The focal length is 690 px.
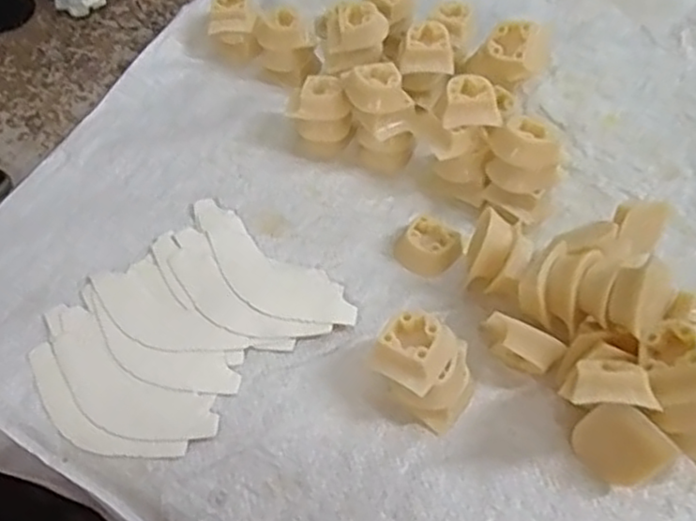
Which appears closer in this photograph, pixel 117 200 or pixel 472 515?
pixel 472 515

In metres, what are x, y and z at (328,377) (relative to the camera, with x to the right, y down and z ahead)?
(-0.014, 0.070, 0.426)

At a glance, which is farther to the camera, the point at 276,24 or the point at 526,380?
the point at 276,24

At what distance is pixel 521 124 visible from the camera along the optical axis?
1.566 ft

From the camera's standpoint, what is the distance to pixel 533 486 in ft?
1.32

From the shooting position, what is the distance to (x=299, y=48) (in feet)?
1.80

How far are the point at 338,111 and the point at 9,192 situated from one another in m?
0.25

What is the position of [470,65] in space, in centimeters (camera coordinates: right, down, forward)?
(9.3, -15.6, 56.1)

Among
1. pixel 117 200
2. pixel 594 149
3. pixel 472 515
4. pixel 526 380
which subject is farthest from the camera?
pixel 594 149

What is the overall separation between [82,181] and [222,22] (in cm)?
18.2

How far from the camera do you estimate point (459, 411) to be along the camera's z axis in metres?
0.42

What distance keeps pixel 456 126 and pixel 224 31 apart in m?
0.22

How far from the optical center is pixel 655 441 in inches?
15.04

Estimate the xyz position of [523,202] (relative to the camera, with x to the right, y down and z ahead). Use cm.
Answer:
(11.3, -4.0, 48.1)

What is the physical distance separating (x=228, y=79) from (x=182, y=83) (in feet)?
0.13

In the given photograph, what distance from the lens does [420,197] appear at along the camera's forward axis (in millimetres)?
513

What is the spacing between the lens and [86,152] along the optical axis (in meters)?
0.51

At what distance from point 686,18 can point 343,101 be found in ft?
1.02

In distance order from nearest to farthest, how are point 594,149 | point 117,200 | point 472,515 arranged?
point 472,515, point 117,200, point 594,149

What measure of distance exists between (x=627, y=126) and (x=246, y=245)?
302mm

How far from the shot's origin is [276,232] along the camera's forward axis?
19.01 inches

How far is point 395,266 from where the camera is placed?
0.47 m
